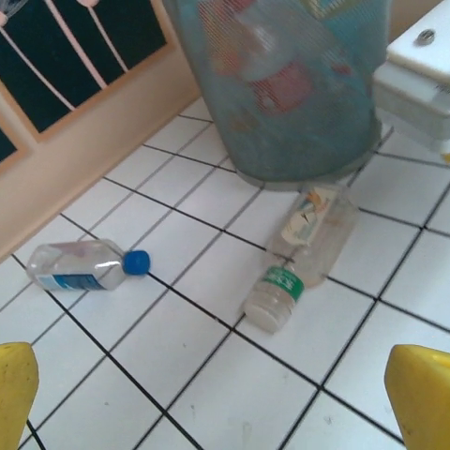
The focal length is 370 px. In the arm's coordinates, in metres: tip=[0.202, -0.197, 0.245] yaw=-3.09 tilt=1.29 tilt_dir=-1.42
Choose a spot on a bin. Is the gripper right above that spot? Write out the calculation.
Bin: pixel (282, 102)
Spot straight below the gripper: below the picture
Gap right in the picture ≈ 0.048 m
Gap up in the picture ≈ 0.337 m
Picture right, in the arm's axes = (cos(yaw), sin(yaw)) = (cos(-3.09), sin(-3.09)) = (-0.999, -0.052)
Picture up, in the arm's axes = (-sin(yaw), cos(yaw)) = (0.052, -0.999)
Move = gap right × picture right + gap up × picture up = 0.048 × (-0.999, -0.052) + 0.337 × (0.052, -0.999) = (-0.030, -0.339) m
Target = tip + move = (0.202, -0.197) + (-0.030, -0.339) = (0.172, -0.536) m
Length of the move = √((-0.030)² + (-0.339)²) = 0.340 m
Lined up (within 0.02 m)? 0.340 ≥ 0.02, so no
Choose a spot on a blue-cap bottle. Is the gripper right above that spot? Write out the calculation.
Blue-cap bottle: pixel (84, 266)
Spot straight below the gripper: below the picture
Gap right in the picture ≈ -0.219 m
Gap up in the picture ≈ 0.246 m
Picture right, in the arm's axes = (cos(yaw), sin(yaw)) = (cos(-3.09), sin(-3.09)) = (-0.999, -0.052)
Picture up, in the arm's axes = (-sin(yaw), cos(yaw)) = (0.052, -0.999)
Move = gap right × picture right + gap up × picture up = -0.219 × (-0.999, -0.052) + 0.246 × (0.052, -0.999) = (0.232, -0.234) m
Target = tip + move = (0.202, -0.197) + (0.232, -0.234) = (0.434, -0.431) m
Length of the move = √(0.232² + (-0.234)²) = 0.330 m
Lined up (within 0.02 m)? 0.330 ≥ 0.02, so no
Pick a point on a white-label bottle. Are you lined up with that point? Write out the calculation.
White-label bottle: pixel (303, 251)
Spot straight below the gripper: below the picture
Gap right in the picture ≈ 0.032 m
Gap up in the picture ≈ 0.191 m
Picture right, in the arm's axes = (cos(yaw), sin(yaw)) = (cos(-3.09), sin(-3.09)) = (-0.999, -0.052)
Picture up, in the arm's axes = (-sin(yaw), cos(yaw)) = (0.052, -0.999)
Move = gap right × picture right + gap up × picture up = 0.032 × (-0.999, -0.052) + 0.191 × (0.052, -0.999) = (-0.022, -0.192) m
Target = tip + move = (0.202, -0.197) + (-0.022, -0.192) = (0.180, -0.389) m
Length of the move = √((-0.022)² + (-0.192)²) = 0.193 m
Lined up (within 0.02 m)? 0.193 ≥ 0.02, so no
